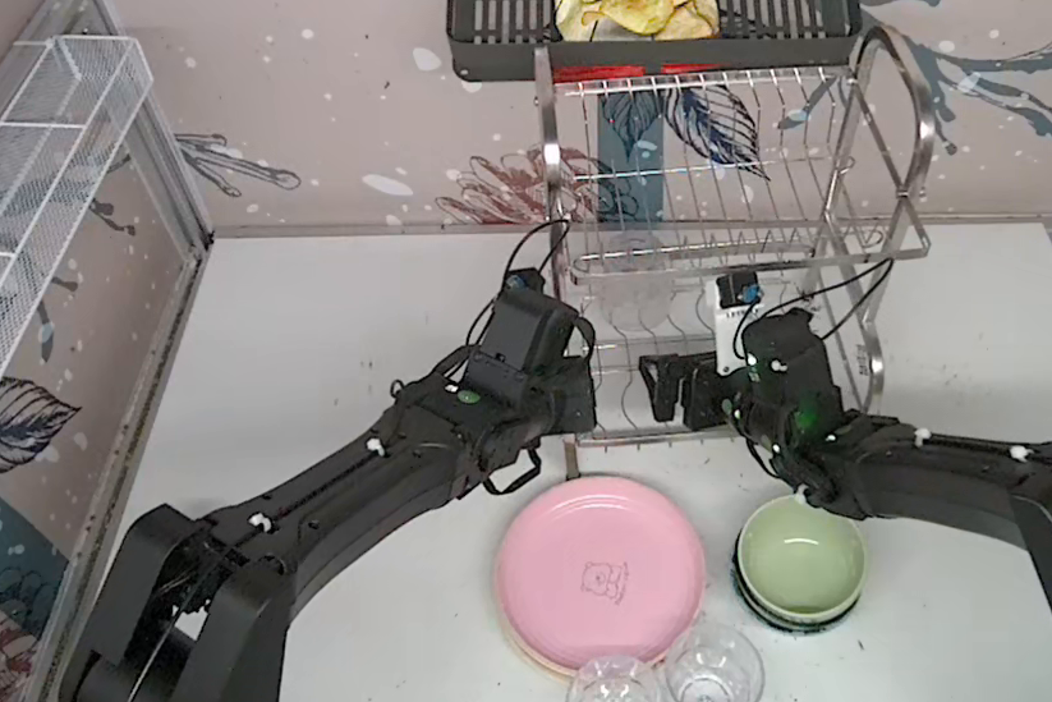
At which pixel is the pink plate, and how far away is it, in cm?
(595, 567), 90.8 cm
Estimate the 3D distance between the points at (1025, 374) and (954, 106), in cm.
33.8
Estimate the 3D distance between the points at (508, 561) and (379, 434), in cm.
36.8
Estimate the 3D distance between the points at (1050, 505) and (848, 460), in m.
0.183
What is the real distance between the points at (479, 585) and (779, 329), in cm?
40.4
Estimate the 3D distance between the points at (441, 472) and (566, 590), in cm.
34.5
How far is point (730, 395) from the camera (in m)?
0.843
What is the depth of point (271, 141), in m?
1.180
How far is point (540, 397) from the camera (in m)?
0.748
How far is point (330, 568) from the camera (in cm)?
51.9
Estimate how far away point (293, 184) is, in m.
1.226
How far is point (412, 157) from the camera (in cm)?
120.6
